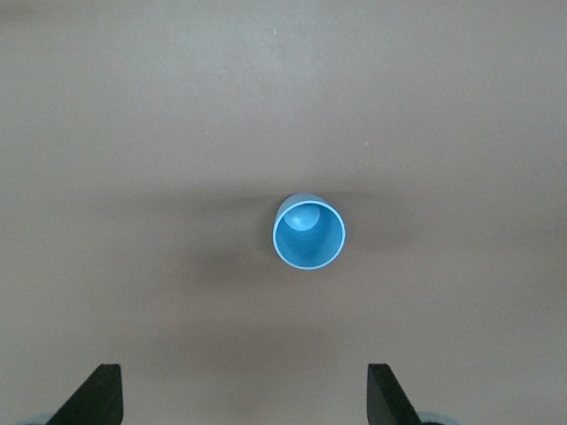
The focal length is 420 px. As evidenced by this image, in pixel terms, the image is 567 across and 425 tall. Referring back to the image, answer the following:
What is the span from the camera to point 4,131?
491mm

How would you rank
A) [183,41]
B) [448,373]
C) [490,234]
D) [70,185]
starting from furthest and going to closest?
[448,373], [490,234], [70,185], [183,41]

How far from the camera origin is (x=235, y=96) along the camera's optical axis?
1.631 ft

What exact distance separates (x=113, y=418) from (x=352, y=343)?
1.599ft

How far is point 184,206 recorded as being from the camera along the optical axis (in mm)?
528

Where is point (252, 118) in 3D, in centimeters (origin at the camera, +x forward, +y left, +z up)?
(50.5, 3.8, 11.3)

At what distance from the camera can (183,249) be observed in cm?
54.1

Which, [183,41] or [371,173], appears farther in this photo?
[371,173]

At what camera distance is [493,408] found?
630 mm

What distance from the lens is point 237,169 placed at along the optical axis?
1.707ft

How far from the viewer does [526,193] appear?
550mm

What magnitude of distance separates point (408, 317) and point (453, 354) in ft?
0.302

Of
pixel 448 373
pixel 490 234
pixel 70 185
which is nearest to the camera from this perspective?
pixel 70 185

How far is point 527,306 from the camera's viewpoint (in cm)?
59.0

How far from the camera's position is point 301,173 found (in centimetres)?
52.7

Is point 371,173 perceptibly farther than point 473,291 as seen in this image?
No

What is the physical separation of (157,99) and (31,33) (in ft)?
0.512

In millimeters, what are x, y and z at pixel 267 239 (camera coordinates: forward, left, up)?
(546, 22, -35)

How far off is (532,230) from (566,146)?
0.376ft

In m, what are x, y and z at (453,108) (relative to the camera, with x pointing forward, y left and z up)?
(0.516, -0.208, 0.128)

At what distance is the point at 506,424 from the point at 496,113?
469mm

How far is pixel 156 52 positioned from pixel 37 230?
0.273 m

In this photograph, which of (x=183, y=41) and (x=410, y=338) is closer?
(x=183, y=41)
